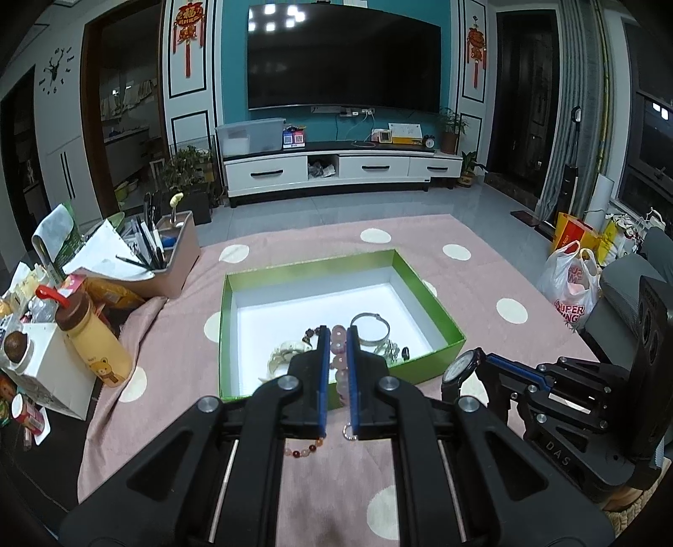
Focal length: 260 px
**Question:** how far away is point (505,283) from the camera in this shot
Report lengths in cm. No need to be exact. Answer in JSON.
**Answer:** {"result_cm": 46}

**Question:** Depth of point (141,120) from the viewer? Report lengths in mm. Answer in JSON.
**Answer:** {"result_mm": 2490}

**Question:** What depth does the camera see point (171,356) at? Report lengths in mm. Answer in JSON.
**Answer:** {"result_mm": 312}

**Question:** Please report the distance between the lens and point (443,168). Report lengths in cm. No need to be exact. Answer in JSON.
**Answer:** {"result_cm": 207}

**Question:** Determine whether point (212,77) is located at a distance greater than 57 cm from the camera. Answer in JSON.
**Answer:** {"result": true}

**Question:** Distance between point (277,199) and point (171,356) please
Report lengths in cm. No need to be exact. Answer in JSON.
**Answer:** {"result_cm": 174}

